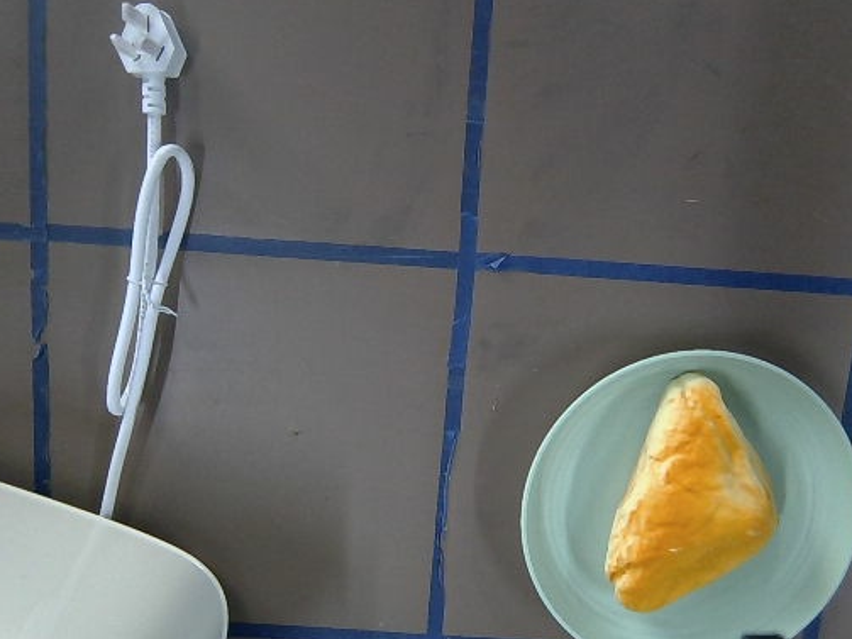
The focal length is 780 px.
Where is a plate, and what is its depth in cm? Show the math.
Position in the image: (586, 460)
Opposite edges: (537, 590), (843, 432)
Apparent span = √((843 - 537)² + (590 - 432)²) = 344 px
Actual span ≈ 19.8 cm
Distance from the camera = focal length · actual span / apparent span = 780 · 19.8 / 344 = 44.9 cm
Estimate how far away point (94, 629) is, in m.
0.374
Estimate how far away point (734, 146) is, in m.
0.439
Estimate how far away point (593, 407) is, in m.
0.452
